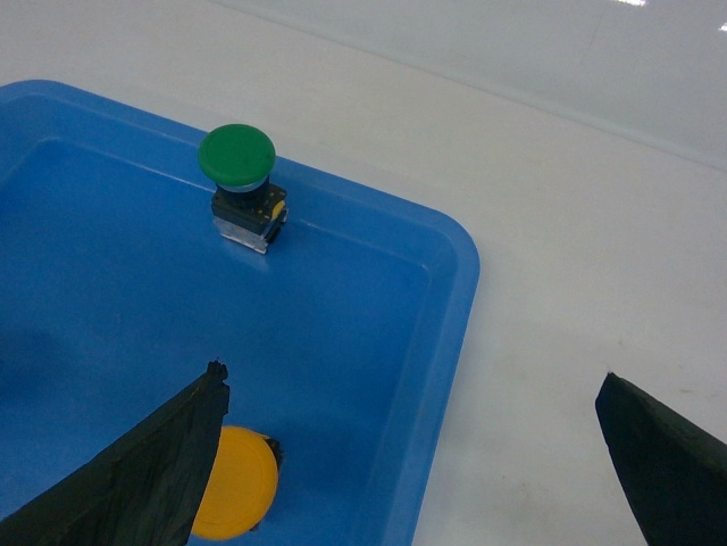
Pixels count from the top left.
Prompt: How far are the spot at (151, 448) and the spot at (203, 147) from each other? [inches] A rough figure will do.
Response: 7 in

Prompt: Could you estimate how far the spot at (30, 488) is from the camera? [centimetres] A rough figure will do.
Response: 22 cm

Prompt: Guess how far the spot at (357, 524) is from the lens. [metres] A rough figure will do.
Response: 0.22 m

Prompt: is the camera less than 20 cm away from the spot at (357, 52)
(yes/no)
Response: No

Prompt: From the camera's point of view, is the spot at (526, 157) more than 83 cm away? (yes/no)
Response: No

